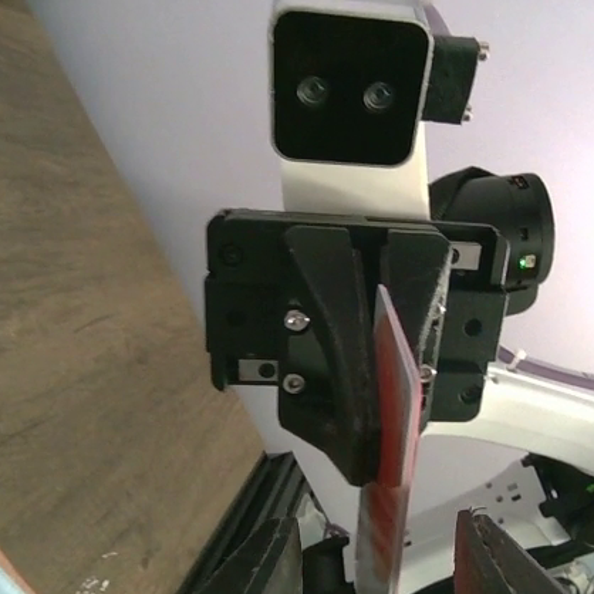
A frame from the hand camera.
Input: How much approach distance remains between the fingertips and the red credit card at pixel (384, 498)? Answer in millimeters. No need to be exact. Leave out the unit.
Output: 16
